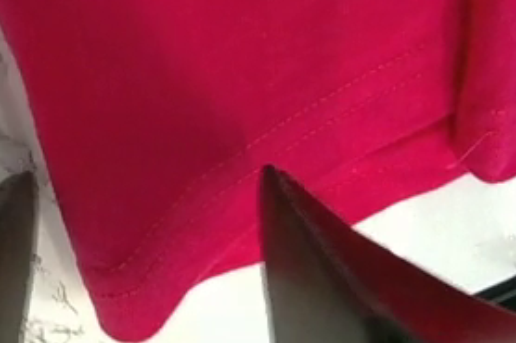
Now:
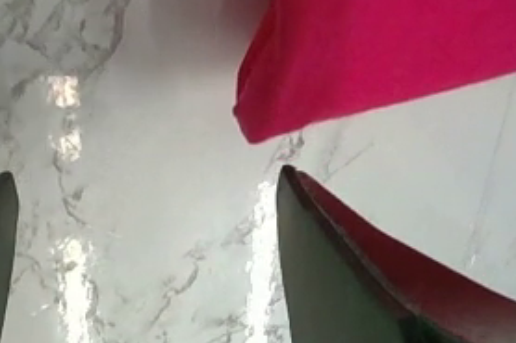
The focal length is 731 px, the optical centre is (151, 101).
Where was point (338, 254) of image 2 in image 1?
on the gripper
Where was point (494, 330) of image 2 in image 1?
on the gripper
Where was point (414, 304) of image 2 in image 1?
on the gripper
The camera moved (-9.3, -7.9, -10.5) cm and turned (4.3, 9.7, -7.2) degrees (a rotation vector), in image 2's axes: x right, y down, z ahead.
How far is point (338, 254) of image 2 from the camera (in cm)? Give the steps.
Same point in image 1: it moves with the camera, so can't triangulate
Estimated depth ~ 10.2 cm
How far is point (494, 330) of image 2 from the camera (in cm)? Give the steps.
Same point in image 1: it moves with the camera, so can't triangulate
Estimated depth ~ 7.2 cm
